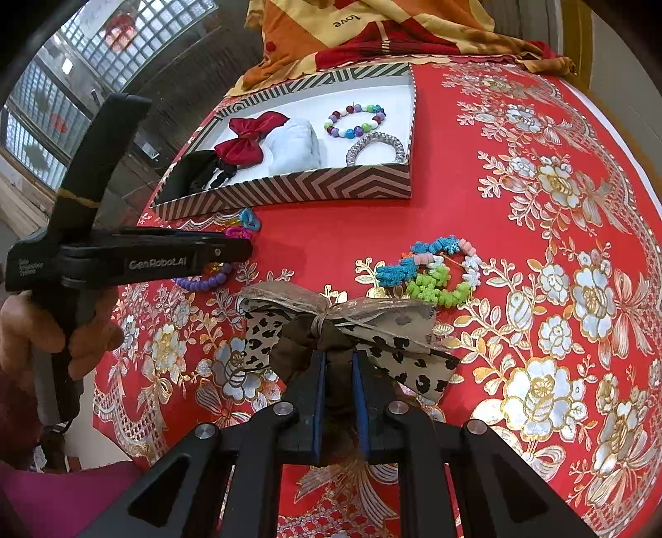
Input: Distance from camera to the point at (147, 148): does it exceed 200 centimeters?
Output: no
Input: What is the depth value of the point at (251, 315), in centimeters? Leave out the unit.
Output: 15.9
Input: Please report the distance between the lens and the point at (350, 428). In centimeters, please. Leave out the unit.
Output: 11.5
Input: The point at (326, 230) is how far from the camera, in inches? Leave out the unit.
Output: 7.7
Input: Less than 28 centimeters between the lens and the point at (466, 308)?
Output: yes
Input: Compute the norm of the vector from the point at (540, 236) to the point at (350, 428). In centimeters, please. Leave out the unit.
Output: 17.9
